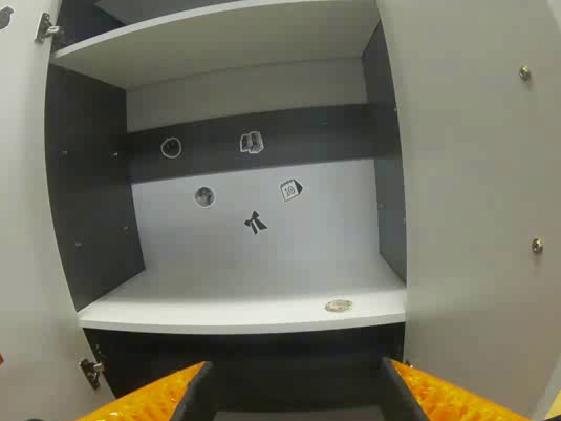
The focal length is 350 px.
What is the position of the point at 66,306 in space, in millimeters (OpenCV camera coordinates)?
(-308, 149, 386)

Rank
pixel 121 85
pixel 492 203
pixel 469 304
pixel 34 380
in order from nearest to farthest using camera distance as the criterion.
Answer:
pixel 492 203 < pixel 469 304 < pixel 34 380 < pixel 121 85

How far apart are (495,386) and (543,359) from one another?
6.4 cm

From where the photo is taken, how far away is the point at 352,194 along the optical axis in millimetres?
645

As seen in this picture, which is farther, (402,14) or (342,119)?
(342,119)

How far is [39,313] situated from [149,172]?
41.8cm

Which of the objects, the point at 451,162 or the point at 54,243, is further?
the point at 54,243

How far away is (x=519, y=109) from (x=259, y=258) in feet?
1.92

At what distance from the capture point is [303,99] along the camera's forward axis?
0.63 m

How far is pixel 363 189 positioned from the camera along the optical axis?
2.107ft

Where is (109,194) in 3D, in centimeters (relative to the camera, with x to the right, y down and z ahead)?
(-33.0, -3.8, 58.1)

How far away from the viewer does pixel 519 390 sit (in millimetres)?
138

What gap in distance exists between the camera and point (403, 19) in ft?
0.92

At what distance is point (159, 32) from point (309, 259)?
539 mm

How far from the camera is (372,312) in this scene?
0.38 m

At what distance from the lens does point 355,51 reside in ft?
1.88

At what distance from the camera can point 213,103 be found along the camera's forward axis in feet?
2.11

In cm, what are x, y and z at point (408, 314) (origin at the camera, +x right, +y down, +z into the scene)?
(15.3, 14.0, 35.8)

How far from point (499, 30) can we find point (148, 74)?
0.62 metres

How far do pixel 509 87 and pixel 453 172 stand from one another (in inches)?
4.13

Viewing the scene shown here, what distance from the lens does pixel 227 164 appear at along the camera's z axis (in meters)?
0.66

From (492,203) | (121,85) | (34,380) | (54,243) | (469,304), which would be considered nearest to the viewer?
(492,203)

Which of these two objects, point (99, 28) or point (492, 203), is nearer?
point (492, 203)
